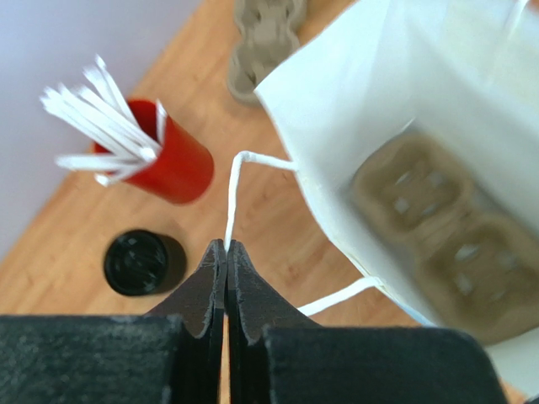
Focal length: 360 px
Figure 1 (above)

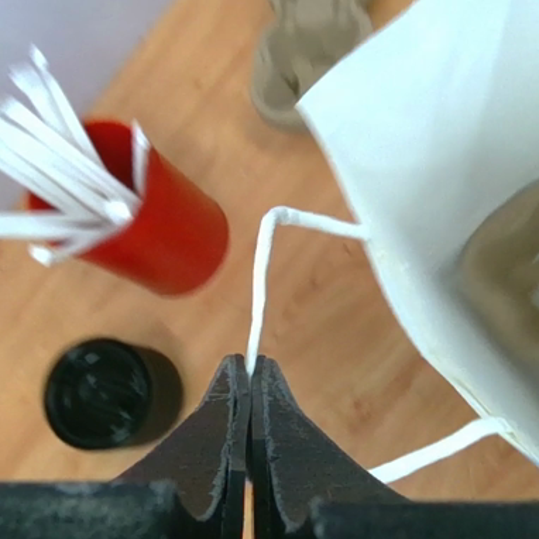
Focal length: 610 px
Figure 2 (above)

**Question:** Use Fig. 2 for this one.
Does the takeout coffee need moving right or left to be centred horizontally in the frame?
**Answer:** right

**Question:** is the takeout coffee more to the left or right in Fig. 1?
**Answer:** left

